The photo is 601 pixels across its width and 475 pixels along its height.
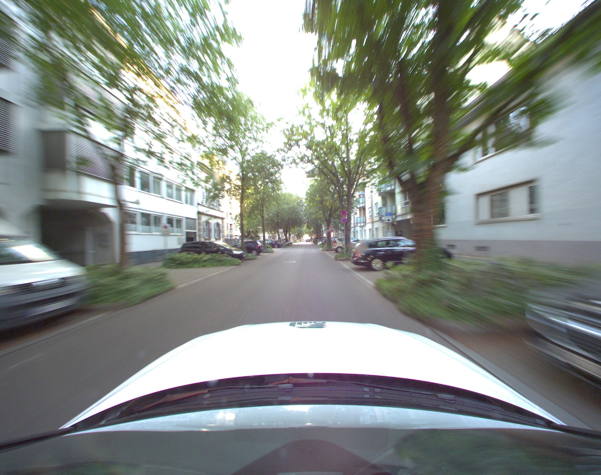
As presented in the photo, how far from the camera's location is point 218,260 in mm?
14209

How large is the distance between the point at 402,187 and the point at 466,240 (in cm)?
958

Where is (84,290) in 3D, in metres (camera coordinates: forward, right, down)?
(4.69, -4.59, 1.11)

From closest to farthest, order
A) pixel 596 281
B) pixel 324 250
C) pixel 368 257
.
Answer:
pixel 596 281 → pixel 368 257 → pixel 324 250

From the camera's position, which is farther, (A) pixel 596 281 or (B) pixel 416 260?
(B) pixel 416 260

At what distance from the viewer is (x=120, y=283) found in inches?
235

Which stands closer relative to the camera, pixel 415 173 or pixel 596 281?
pixel 596 281

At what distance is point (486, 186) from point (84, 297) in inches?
597

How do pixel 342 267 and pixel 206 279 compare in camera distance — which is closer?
pixel 206 279

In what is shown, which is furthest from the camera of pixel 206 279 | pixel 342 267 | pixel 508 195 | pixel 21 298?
pixel 508 195

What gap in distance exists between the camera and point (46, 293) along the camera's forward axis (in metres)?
3.99

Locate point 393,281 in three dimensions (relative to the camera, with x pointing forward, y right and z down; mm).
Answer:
(5739, 2275, 1135)

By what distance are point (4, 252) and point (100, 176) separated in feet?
29.3

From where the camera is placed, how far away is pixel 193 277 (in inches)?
368

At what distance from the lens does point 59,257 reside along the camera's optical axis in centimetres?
497

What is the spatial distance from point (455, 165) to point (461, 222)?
925 centimetres

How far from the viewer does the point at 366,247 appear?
10233mm

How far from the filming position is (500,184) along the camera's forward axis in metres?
10.1

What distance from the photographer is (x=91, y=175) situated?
1047 centimetres

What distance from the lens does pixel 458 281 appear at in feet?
14.6

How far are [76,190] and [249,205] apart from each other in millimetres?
17421

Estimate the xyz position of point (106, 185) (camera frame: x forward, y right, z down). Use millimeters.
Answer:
(11348, -10024, -2539)

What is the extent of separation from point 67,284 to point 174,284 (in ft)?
10.8
